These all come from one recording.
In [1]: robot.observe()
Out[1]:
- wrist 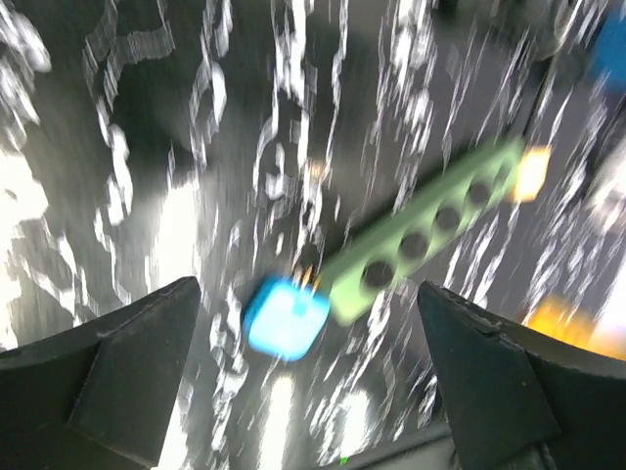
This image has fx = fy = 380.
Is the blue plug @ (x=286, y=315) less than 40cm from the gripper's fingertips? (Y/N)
Y.

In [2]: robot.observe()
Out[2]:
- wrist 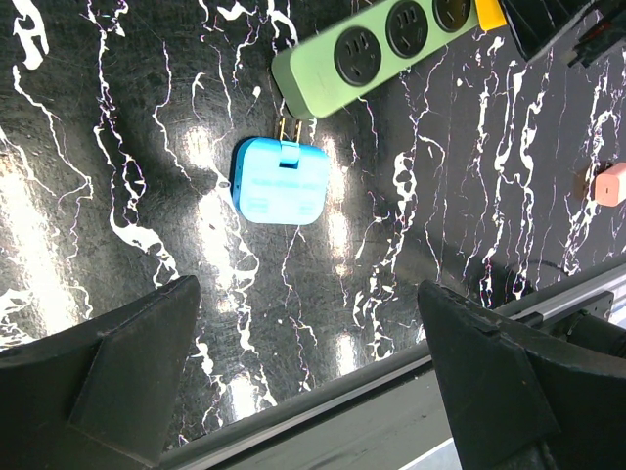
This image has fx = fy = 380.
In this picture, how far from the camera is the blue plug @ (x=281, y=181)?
It's roughly 26.0cm from the lens.

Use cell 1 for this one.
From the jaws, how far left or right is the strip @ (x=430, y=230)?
It comes to 10.9cm to the right.

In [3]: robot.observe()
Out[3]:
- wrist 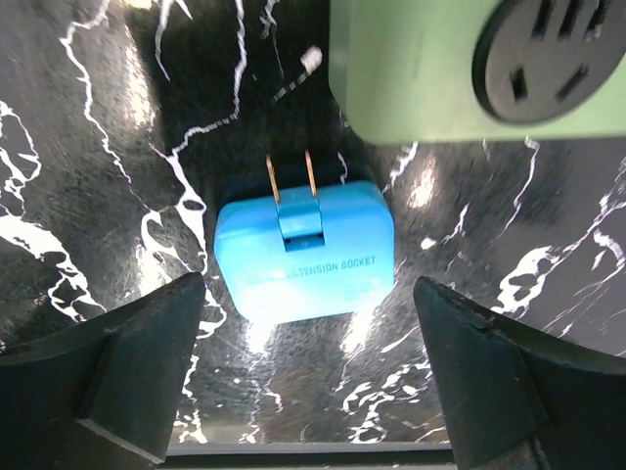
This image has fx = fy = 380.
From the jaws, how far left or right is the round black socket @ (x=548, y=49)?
Probably 5.5cm to the right.

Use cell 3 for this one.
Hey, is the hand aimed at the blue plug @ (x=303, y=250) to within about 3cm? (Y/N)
Y.

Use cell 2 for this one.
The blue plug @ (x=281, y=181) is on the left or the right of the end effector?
Going by the photo, left.

